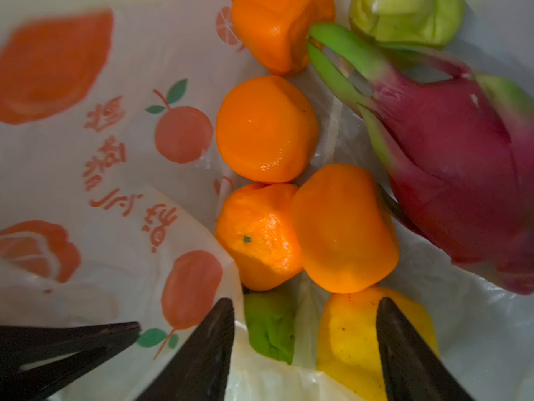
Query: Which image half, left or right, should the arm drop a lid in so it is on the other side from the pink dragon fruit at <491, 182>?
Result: left
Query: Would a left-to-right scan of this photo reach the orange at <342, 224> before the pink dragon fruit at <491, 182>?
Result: yes
